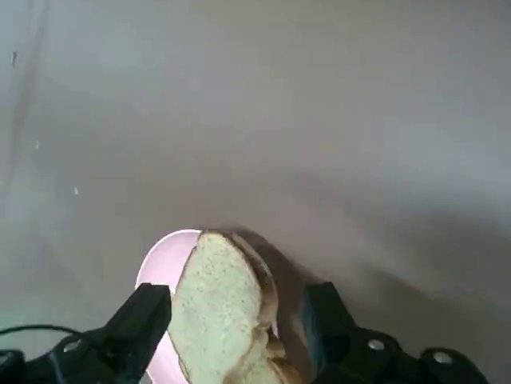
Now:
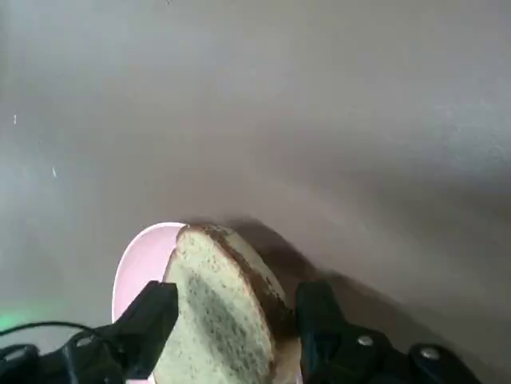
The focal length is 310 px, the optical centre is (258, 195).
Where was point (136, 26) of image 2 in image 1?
[161, 86]
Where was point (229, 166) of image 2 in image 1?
[231, 191]
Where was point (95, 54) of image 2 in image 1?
[123, 101]
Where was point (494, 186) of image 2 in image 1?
[384, 208]
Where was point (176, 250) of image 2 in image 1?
[197, 246]
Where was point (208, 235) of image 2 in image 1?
[221, 235]
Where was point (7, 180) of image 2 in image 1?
[19, 196]
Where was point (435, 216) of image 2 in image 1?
[356, 225]
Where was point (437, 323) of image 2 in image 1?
[357, 288]
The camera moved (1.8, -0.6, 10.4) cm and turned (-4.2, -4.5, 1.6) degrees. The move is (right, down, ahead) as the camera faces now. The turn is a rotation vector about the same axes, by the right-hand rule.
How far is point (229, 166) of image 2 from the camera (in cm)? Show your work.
Match in image 1: (231, 191)
Lens distortion: small
Corrected for the turn = (231, 191) rotated by (4.2, 4.5, -1.6) degrees = (255, 169)
Disparity in x = 255 − 229 = 26 px
Pixels from centre = 255 − 258 = -3 px
Depth = (focal length × move right − pixels from centre × move ahead) ÷ disparity = (310 × 1.8 − (-3) × 10.4) ÷ 26 = (558 − (-31.2)) ÷ 26 = 589.2 ÷ 26 = 22.7 cm
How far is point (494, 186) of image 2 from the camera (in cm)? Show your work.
Match in image 1: (384, 208)
Lens distortion: small
Corrected for the turn = (384, 208) rotated by (4.2, 4.5, -1.6) degrees = (413, 181)
Disparity in x = 413 − 494 = -81 px
Pixels from centre = 413 − 258 = 155 px
Depth = (focal length × move right − pixels from centre × move ahead) ÷ disparity = (310 × 1.8 − 155 × 10.4) ÷ (-81) = (558 − 1612) ÷ (-81) = -1054 ÷ (-81) = 13.0 cm
